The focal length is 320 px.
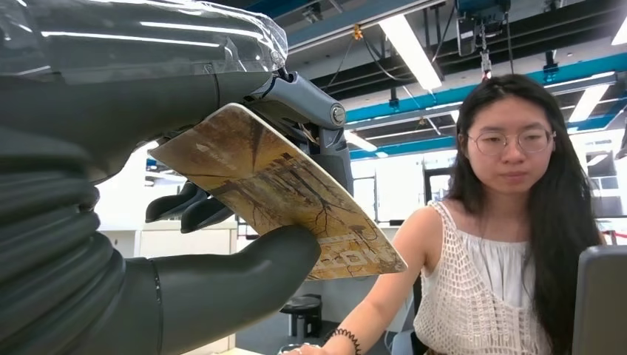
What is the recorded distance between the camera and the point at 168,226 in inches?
22.21
